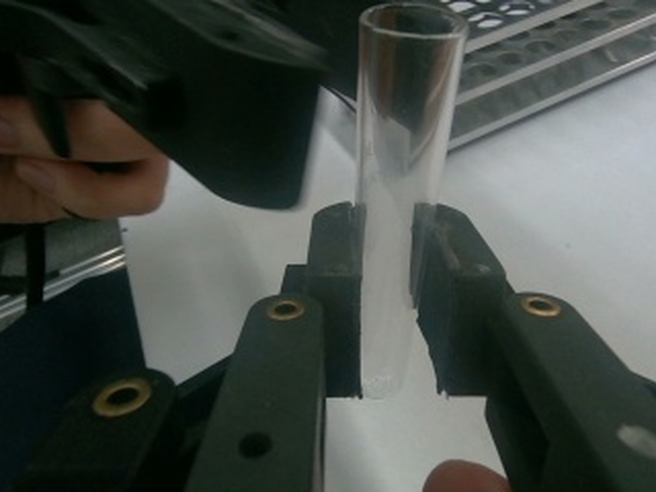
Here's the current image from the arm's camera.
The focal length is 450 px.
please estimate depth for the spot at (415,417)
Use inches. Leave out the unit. 7.0
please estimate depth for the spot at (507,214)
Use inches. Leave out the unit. 9.5
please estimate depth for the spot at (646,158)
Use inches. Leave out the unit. 9.8
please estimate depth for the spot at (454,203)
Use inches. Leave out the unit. 10.0
